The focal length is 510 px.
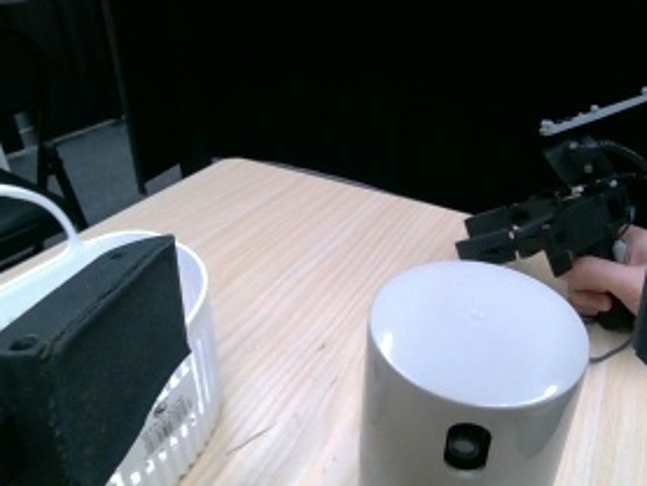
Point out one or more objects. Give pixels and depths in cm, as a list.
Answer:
- cup (470, 384): 11.2 cm

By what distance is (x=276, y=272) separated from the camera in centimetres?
46.5

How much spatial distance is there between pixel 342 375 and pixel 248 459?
85 millimetres

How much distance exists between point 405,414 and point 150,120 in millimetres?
1448

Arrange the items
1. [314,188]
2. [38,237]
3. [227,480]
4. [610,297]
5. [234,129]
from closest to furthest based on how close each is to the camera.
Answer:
[227,480]
[610,297]
[314,188]
[38,237]
[234,129]

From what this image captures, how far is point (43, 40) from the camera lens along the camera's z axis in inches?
86.42

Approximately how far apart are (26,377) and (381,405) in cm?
8.6

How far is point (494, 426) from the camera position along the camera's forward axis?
0.357 ft

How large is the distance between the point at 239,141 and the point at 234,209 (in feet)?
3.35

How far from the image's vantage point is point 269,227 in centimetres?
53.3

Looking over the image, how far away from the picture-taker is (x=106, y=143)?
2472 mm

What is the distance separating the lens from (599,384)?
0.34 m

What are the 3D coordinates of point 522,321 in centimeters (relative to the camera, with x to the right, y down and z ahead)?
(5.1, 2.0, 12.7)

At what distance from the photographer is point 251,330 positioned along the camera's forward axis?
0.40 metres

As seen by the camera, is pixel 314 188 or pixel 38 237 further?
pixel 38 237

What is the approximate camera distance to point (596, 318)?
1.284 feet

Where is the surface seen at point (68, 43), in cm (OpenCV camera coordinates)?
(-111.0, -87.7, 228.9)

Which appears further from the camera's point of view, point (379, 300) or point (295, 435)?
point (295, 435)
